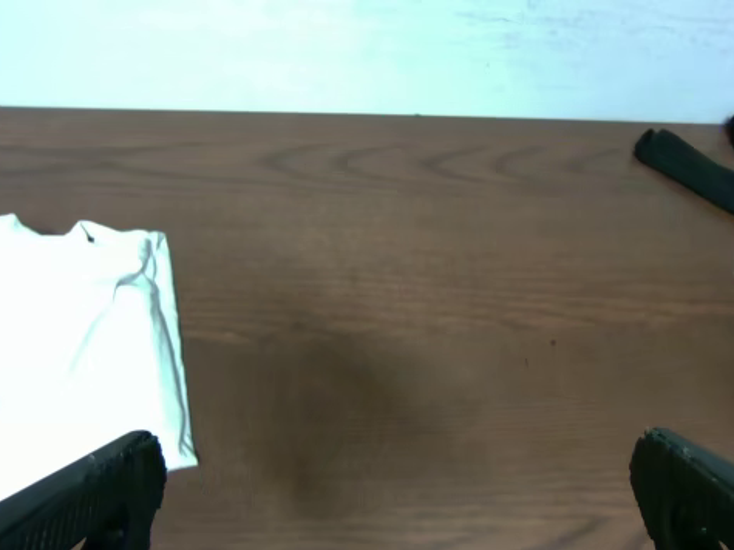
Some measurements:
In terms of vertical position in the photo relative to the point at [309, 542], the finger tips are further up.
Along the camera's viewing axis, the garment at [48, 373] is 383 mm out.
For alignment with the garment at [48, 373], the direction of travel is left.
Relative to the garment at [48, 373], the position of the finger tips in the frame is lower.
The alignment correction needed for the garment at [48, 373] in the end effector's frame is 272 mm left and 162 mm down.
